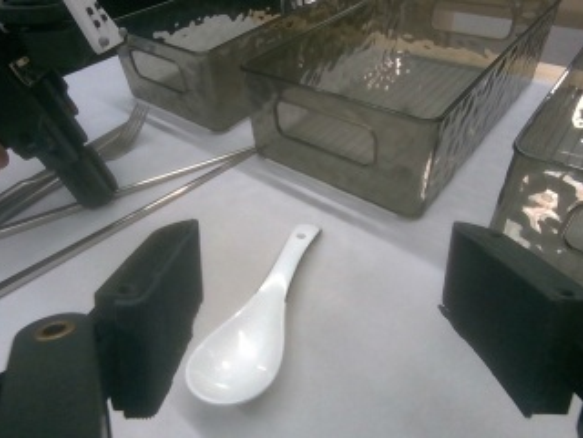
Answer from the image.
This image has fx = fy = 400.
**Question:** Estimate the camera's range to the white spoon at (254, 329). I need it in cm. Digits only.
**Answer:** 21.1

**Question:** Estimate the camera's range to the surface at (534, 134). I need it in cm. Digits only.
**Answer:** 23.3

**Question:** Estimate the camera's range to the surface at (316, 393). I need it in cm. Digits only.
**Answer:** 19.1

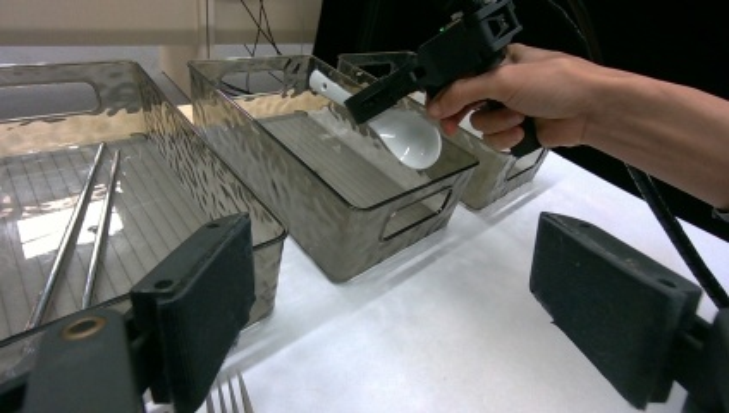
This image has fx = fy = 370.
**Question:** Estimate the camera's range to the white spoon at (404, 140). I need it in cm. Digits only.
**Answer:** 30.2

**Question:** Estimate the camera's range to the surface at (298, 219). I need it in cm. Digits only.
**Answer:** 29.4

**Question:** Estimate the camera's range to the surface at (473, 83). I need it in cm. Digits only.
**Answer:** 25.3

